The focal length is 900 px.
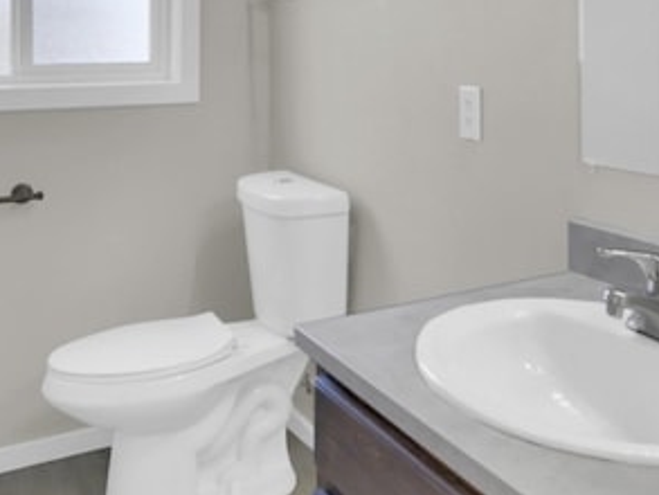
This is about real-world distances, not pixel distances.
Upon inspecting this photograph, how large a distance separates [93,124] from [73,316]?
1.92ft

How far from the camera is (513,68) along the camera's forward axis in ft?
5.80

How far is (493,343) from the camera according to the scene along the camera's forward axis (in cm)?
130

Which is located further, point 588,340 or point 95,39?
point 95,39

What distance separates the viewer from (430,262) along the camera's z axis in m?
2.15

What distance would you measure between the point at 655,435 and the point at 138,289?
2.05m

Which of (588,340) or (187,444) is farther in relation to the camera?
(187,444)

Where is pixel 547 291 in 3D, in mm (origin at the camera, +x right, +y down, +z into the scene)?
(361, 72, 1474)

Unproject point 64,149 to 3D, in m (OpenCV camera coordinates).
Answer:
(-0.79, -0.30, 2.76)

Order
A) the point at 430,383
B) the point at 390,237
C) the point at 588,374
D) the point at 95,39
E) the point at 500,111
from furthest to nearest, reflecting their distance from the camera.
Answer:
1. the point at 95,39
2. the point at 390,237
3. the point at 500,111
4. the point at 588,374
5. the point at 430,383

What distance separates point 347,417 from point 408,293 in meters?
1.08

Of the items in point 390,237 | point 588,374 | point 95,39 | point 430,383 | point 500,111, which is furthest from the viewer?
point 95,39

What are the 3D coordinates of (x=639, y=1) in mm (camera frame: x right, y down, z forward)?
(510, -404, 1419)

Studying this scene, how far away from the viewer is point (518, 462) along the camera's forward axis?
90 cm

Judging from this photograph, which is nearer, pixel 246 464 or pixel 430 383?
pixel 430 383

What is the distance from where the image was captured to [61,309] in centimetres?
284

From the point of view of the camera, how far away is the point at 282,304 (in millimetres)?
2506

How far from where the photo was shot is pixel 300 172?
2.81 m

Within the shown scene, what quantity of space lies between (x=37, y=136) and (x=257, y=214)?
0.71 meters

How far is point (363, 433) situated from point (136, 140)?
6.20 feet

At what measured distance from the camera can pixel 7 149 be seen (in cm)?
269

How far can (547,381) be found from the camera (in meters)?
1.30

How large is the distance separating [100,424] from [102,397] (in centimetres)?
11
